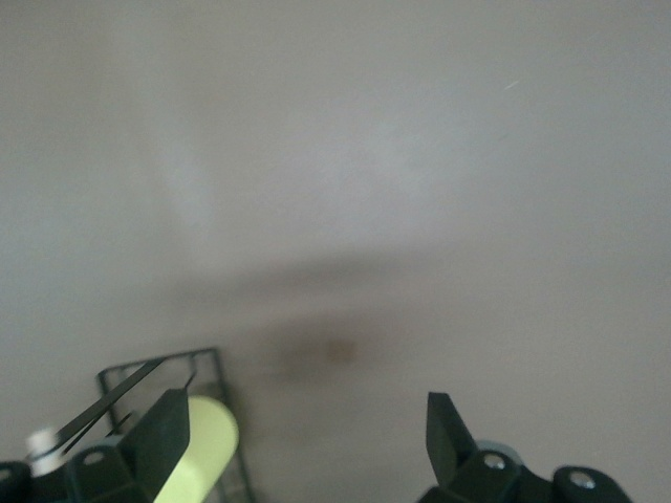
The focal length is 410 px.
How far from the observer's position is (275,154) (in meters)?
0.414

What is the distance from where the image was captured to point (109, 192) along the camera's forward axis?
42.1 cm

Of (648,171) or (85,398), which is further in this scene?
(85,398)

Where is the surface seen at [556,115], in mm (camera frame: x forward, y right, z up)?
(405, 219, 138)

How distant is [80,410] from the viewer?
0.446 m

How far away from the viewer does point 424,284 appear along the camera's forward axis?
0.424 m

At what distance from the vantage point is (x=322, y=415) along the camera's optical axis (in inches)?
17.33

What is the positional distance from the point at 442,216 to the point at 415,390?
0.617ft

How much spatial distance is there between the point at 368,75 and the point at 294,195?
5.55 inches

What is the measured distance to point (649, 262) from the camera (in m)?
0.417

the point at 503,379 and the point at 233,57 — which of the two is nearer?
the point at 233,57

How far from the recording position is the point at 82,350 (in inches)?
17.29

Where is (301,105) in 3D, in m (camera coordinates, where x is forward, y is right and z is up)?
(0.409, -0.037, 0.149)

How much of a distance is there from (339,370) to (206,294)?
0.535 feet

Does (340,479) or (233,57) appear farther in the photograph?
(340,479)

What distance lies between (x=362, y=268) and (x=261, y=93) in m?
0.205

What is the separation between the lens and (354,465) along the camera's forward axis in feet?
1.460

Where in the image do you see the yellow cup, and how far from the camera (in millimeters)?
(206, 447), 288 millimeters
